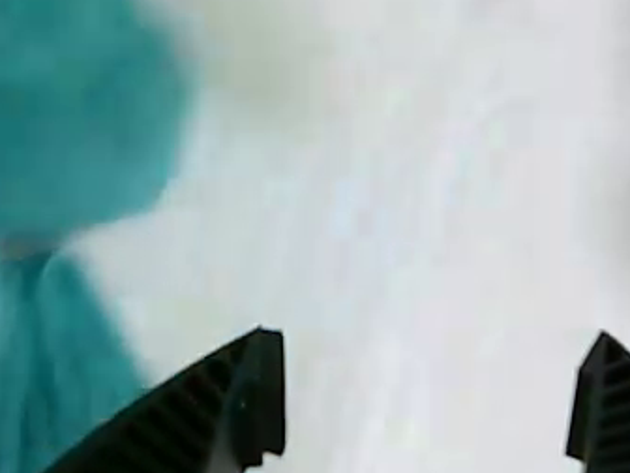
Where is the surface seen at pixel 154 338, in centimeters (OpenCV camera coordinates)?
(-3.9, 2.5, 20.5)

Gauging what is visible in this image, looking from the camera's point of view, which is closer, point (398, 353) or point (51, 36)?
point (51, 36)

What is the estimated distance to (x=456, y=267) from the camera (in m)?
0.197

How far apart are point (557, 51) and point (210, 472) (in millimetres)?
128

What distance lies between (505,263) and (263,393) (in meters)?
0.089

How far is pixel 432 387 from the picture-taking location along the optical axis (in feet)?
0.661

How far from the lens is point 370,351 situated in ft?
0.661

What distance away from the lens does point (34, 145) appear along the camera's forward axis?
0.167m

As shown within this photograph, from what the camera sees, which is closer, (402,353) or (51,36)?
(51,36)

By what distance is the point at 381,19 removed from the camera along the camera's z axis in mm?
189

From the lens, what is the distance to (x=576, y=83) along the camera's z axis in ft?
0.618

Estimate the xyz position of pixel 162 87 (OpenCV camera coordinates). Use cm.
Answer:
(-3.1, -3.0, 17.2)

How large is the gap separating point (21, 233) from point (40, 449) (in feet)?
0.190

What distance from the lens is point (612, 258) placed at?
0.194 meters

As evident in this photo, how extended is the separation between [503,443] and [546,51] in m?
0.092

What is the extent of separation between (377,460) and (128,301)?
0.235 ft

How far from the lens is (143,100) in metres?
0.171

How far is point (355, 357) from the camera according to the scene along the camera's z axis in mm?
202

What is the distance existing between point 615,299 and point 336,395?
0.069 meters

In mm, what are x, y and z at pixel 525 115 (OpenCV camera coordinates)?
(47, -27, 190)
